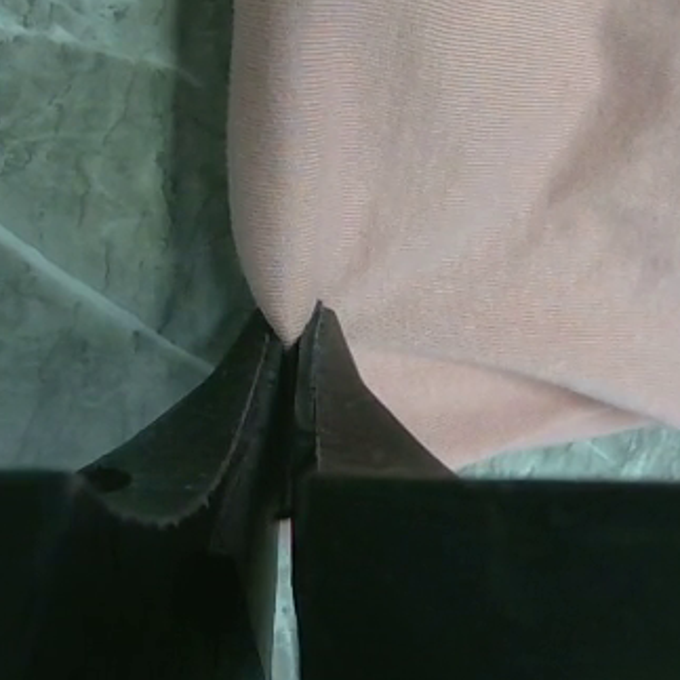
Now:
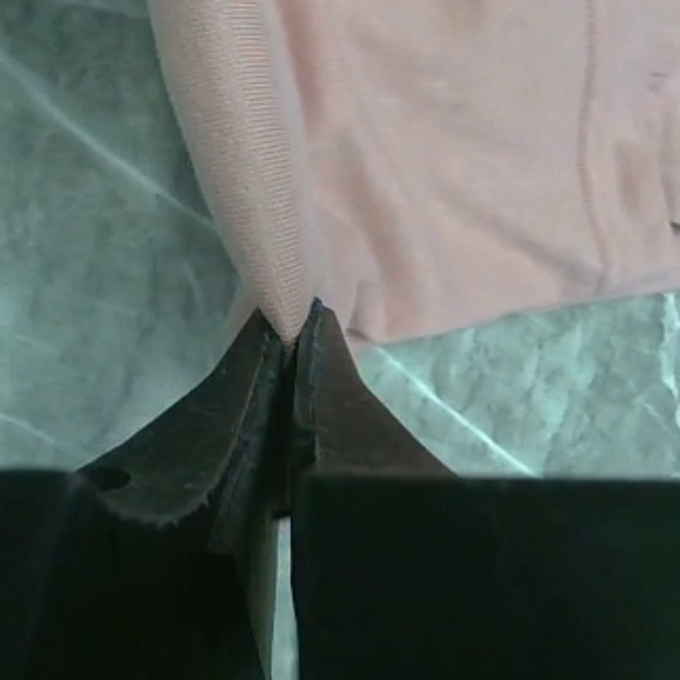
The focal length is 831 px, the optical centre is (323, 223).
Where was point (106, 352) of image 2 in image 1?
hidden
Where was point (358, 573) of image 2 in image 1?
on the gripper
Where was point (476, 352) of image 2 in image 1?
hidden
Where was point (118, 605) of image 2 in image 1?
on the gripper
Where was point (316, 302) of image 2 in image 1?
on the gripper
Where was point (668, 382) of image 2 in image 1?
out of view
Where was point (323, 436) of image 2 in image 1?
on the gripper
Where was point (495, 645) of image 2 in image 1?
on the gripper
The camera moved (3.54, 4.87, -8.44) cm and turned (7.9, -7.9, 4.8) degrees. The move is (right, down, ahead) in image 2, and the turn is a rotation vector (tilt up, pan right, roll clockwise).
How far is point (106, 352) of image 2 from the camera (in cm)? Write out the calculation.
Same point in image 1: hidden, so can't triangulate
Estimated depth ≈ 23.3 cm
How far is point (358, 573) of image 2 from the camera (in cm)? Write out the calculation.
Same point in image 1: it moves with the camera, so can't triangulate
Estimated depth ≈ 3.1 cm
